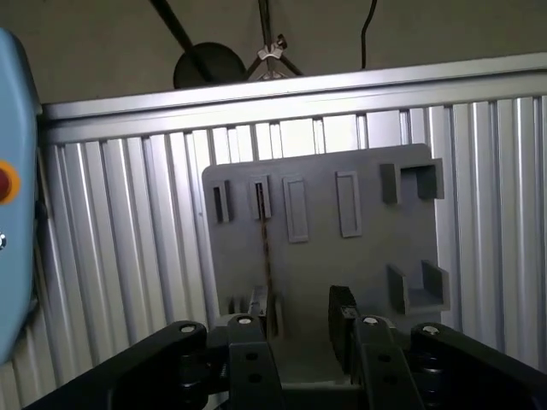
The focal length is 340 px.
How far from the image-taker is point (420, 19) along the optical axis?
105.0cm

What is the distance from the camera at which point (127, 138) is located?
1.018ft

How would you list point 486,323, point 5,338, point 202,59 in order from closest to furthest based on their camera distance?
point 5,338 < point 486,323 < point 202,59

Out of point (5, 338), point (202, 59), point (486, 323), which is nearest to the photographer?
point (5, 338)

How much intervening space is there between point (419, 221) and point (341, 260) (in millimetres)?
79

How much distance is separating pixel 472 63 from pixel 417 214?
144mm

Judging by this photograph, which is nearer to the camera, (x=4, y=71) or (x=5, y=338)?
(x=4, y=71)

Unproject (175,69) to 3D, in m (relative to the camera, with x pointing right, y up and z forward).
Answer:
(-0.308, 0.436, 1.052)

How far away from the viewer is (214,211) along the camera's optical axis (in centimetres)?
29.0

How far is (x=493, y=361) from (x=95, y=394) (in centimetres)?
9.9

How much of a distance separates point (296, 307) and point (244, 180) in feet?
0.42

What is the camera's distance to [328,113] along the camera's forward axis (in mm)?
305

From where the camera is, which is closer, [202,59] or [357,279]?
[357,279]

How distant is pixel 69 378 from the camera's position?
0.33 metres

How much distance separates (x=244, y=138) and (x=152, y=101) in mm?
90

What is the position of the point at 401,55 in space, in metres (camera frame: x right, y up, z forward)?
(0.401, 0.481, 1.056)

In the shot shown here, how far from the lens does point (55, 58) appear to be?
3.487 feet

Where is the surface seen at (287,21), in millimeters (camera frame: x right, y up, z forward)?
(42, 587, 1052)

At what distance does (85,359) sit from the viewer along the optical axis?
0.33m

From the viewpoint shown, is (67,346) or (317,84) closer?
(317,84)

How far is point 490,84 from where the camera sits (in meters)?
0.30

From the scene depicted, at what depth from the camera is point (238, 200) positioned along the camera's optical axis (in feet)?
1.00

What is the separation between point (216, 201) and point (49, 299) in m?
0.20
